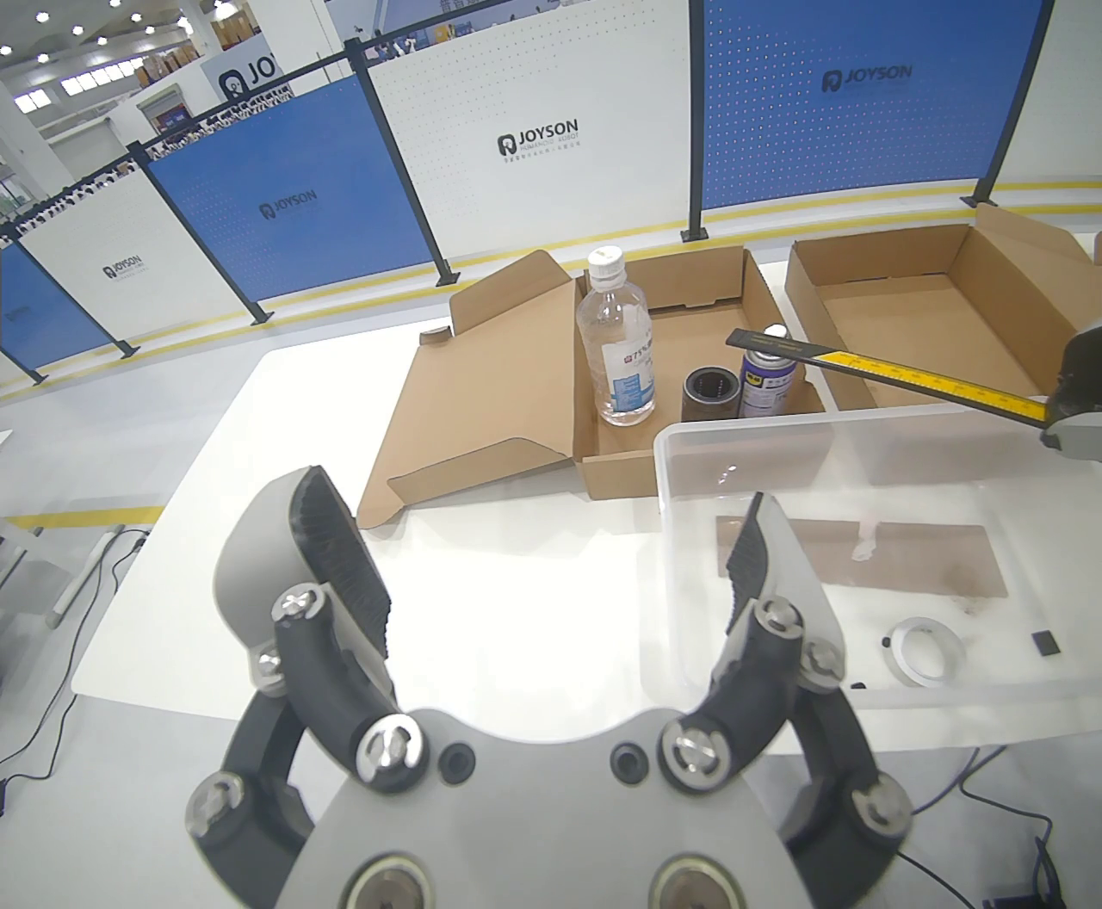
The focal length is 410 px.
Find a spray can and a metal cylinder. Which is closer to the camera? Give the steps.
Spray can: at (767, 377), depth ~ 34.9 cm
Metal cylinder: at (709, 396), depth ~ 39.2 cm
Depths: 34.9 < 39.2
Closer to the camera: spray can
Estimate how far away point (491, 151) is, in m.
2.06
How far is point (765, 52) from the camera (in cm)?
163.0
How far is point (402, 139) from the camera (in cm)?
205.5
